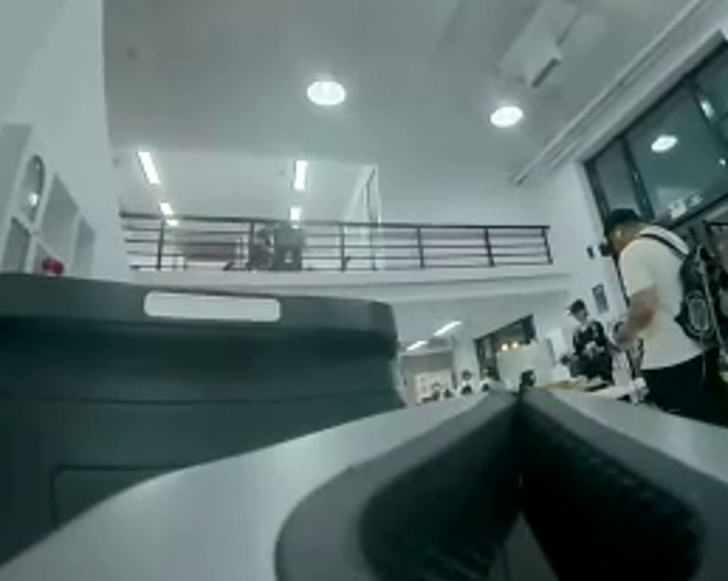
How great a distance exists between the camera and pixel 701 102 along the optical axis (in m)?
3.868

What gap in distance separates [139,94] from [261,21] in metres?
1.971

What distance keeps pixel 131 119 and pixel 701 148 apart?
7576 mm

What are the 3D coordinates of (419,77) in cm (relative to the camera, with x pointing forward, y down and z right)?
(511.7, -276.2, 60.0)

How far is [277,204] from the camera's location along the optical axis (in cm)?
617.4

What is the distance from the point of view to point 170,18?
13.792 feet

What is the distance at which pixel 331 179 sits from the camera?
6362 mm

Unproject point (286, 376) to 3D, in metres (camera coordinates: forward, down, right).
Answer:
(0.506, 0.096, -0.087)

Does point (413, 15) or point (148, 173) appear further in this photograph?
point (148, 173)

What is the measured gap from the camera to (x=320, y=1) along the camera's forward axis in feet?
13.377

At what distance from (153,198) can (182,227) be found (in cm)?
56.2

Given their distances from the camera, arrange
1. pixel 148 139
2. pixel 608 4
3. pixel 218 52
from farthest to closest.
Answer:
pixel 148 139, pixel 218 52, pixel 608 4

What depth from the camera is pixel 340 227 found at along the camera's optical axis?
20.359 feet

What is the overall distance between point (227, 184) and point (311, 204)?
47.37 inches

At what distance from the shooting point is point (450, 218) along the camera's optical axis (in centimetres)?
651.4

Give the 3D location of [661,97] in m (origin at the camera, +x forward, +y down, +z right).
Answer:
(4.449, -2.607, 4.021)

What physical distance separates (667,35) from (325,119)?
480.5 cm

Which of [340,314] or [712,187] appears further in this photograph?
[712,187]

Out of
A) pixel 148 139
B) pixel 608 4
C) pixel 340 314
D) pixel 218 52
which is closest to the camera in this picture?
pixel 340 314

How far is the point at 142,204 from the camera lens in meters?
5.712

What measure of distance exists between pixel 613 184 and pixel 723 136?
6.866 ft

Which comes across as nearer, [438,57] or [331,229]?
[438,57]

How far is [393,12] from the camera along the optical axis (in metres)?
4.189
